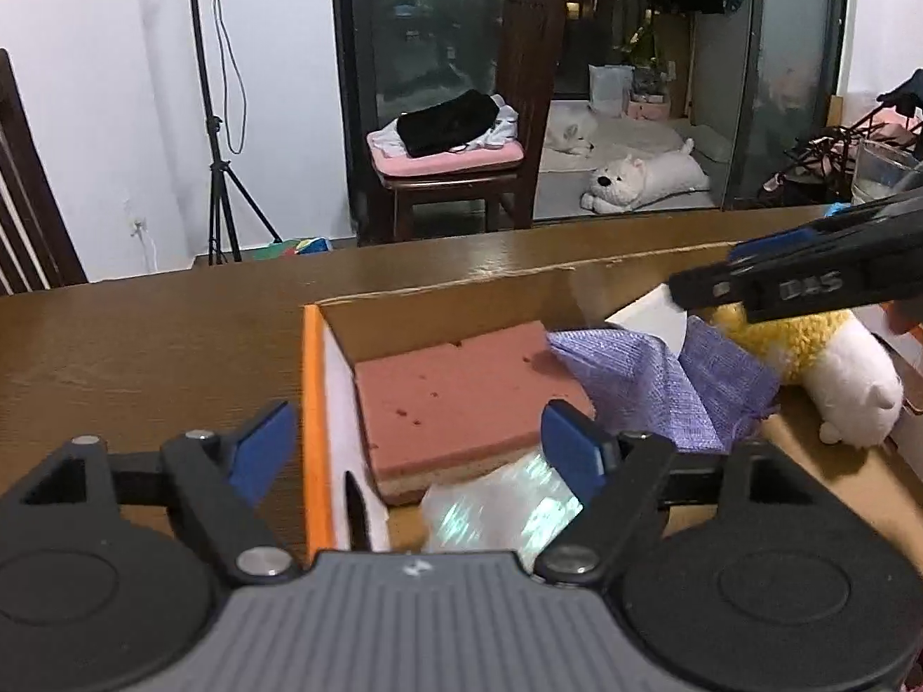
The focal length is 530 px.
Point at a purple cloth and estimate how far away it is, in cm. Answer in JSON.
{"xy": [704, 399], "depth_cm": 23.9}
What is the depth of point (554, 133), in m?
2.663
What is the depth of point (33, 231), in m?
0.673
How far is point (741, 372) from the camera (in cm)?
23.1
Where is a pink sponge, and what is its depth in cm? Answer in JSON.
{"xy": [447, 411], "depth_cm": 22.5}
